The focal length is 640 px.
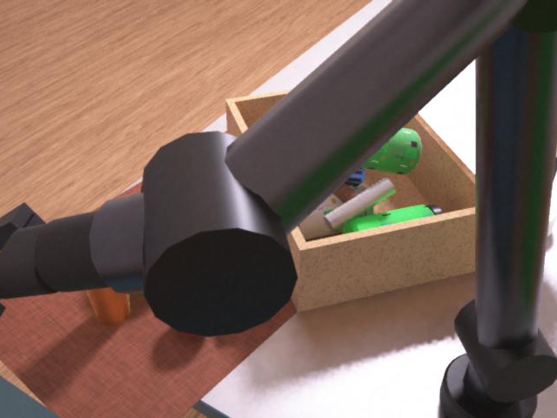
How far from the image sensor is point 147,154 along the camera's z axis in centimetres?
269.7

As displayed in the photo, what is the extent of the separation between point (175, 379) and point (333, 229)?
1.002 feet

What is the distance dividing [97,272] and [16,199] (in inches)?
88.57

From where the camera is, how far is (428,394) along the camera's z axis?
2.648ft

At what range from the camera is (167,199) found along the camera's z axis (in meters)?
0.347

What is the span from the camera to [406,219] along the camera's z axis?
94.7 centimetres

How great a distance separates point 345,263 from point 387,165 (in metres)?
0.204

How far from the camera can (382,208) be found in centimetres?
108.0

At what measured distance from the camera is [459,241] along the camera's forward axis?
36.14 inches

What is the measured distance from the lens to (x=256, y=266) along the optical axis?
13.34 inches

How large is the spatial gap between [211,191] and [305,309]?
0.591 m

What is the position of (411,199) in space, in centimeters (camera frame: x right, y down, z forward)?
(22.5, -1.6, 109.8)

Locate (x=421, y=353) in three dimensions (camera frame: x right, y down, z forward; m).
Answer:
(0.189, 0.190, 0.856)

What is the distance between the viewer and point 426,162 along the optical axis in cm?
107.2

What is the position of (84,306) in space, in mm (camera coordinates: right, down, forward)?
(-277, 140, 909)

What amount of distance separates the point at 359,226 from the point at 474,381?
276mm

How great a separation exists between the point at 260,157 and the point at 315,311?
58.2 cm

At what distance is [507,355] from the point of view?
67.6 centimetres
